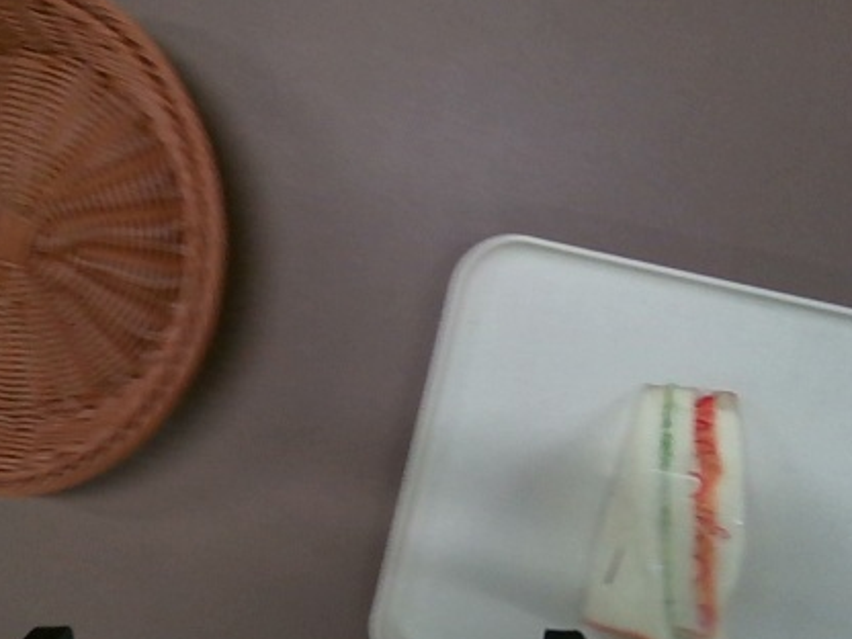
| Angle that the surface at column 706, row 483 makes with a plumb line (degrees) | 44° |
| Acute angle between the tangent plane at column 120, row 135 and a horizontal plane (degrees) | 8° |
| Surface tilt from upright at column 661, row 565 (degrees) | 39° |
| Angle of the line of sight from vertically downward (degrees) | 7° |
